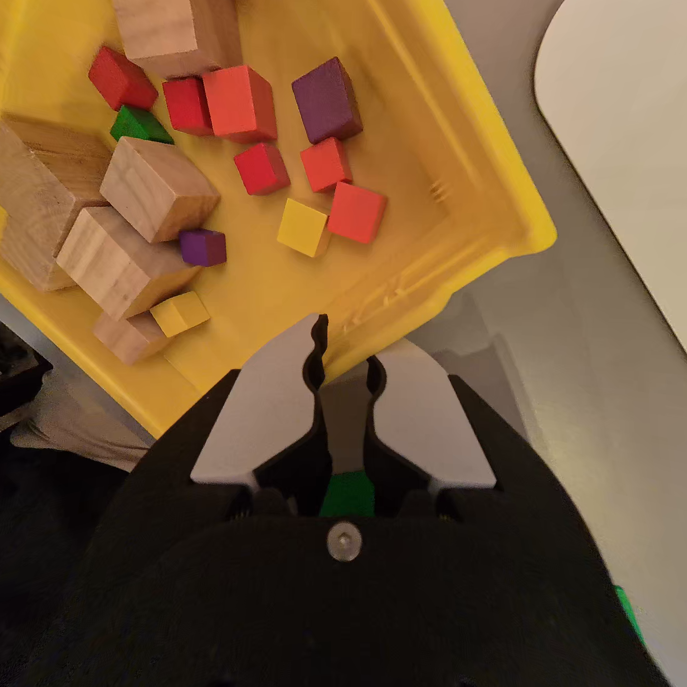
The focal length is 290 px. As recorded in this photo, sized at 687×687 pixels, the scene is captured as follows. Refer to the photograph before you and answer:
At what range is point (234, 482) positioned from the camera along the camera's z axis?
0.062m

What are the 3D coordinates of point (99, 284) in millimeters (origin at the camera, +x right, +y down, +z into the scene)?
(-152, -37, 179)

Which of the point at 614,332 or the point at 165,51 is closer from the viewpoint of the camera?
the point at 165,51

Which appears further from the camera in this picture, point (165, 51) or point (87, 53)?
point (87, 53)

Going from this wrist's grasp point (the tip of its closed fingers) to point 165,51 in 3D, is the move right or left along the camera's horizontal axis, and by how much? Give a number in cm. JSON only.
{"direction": "left", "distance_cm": 7.9}

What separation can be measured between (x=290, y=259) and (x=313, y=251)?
0.032m

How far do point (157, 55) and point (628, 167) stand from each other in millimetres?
225

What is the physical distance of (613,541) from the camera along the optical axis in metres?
0.242

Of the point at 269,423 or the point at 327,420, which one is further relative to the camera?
the point at 327,420

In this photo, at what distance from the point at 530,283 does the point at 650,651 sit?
1.356 feet

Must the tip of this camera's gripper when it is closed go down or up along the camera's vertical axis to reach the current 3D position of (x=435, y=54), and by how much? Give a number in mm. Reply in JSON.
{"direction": "up", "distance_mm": 70}

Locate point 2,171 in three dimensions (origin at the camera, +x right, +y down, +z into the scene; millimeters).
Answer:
(-191, -96, 161)

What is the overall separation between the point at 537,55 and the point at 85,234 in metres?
0.249

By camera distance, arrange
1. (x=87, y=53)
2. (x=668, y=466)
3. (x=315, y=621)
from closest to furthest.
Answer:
(x=315, y=621) → (x=87, y=53) → (x=668, y=466)

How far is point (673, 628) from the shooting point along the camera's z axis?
0.883 feet

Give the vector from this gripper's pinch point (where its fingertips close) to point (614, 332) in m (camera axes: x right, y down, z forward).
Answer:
(0.162, 0.003, 0.030)

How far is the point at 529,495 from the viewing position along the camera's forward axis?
6.0 cm

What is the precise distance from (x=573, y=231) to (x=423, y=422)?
155 millimetres

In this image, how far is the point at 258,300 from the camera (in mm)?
214

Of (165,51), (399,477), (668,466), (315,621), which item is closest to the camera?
(315,621)

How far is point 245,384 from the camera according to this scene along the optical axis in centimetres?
8.7

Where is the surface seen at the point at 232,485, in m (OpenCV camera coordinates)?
(-0.024, 0.030, 0.062)

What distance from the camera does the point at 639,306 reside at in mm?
165

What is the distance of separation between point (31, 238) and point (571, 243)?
31.7cm

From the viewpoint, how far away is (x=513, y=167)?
8.2 cm

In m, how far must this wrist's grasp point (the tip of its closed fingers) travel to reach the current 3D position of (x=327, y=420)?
0.142

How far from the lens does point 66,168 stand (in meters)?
0.162
